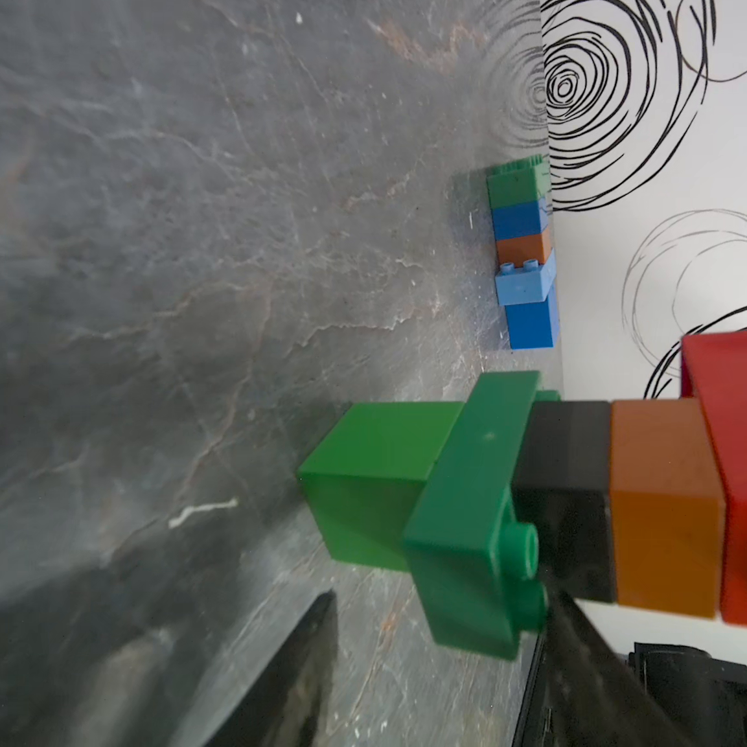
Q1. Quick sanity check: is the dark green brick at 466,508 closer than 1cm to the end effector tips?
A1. Nope.

